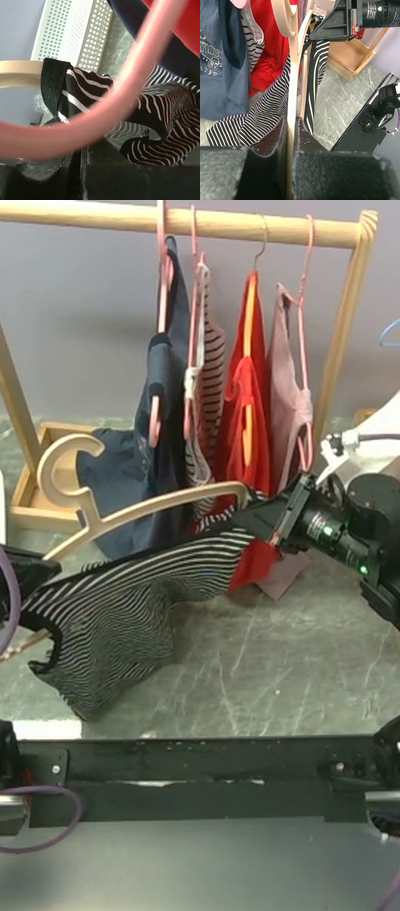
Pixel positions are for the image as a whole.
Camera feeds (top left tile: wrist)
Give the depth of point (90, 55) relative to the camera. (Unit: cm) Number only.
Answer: 60.7
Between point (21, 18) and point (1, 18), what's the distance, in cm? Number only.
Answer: 5.6
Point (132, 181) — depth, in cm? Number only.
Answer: 3.3
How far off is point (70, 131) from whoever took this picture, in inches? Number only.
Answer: 3.5
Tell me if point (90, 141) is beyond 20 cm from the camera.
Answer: no
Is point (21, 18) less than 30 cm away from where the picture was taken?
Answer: no
